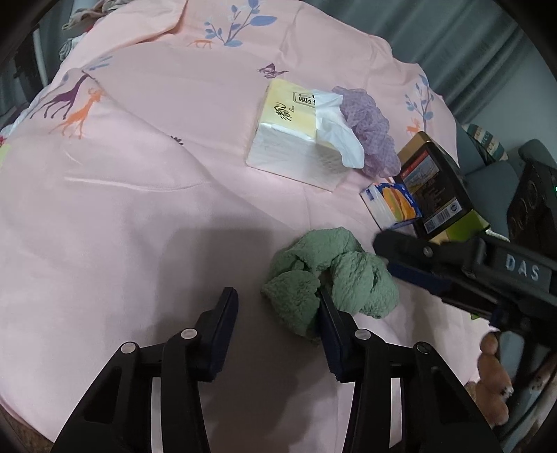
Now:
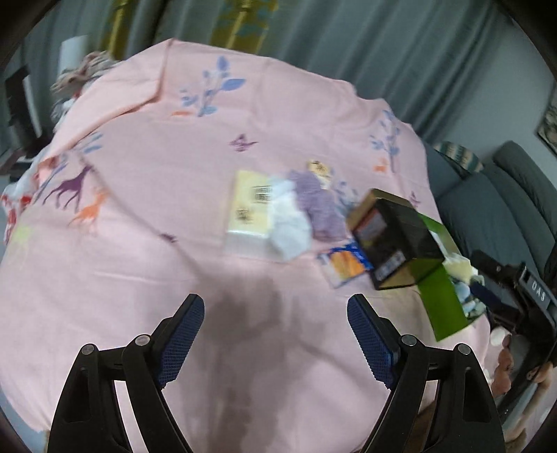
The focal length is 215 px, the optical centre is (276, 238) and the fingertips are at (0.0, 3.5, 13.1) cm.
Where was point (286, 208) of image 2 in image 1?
[333, 120]
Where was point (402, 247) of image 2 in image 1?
[457, 197]
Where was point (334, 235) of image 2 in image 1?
[386, 166]
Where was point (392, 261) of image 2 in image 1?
[447, 210]
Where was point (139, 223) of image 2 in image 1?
[136, 121]
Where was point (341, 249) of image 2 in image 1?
[391, 186]
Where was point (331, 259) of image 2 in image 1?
[382, 193]
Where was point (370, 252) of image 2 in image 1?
[418, 200]
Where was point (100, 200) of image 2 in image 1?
[93, 100]
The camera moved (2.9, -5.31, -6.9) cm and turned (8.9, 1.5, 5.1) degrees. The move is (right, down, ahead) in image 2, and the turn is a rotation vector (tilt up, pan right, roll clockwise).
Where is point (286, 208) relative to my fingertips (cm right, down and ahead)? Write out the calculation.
In image 1: (333, 120)
Lens distortion: too large to triangulate
Depth ≈ 27.3 cm
Right of the camera = (x − centre x) × depth ÷ focal length = (286 − 276) × 27.3 ÷ 215 = 1.3 cm
Down from the camera = (y − centre y) × depth ÷ focal length = (208 − 238) × 27.3 ÷ 215 = -3.8 cm
From the fingertips = (right, down, depth) − fingertips = (1.3, -3.8, 27.3) − (0.0, 3.5, 13.1) = (1.3, -7.3, 14.2) cm
If I closed now, would that point be between the fingertips? no
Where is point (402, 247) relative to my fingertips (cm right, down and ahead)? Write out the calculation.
In image 1: (457, 197)
Lens distortion: too large to triangulate
Depth ≈ 26.4 cm
Right of the camera ≈ 17.7 cm
Down from the camera ≈ 1.3 cm
From the fingertips = (right, down, depth) − fingertips = (17.7, 1.3, 26.4) − (0.0, 3.5, 13.1) = (17.7, -2.2, 13.3) cm
If I closed now, would that point be between the fingertips? no
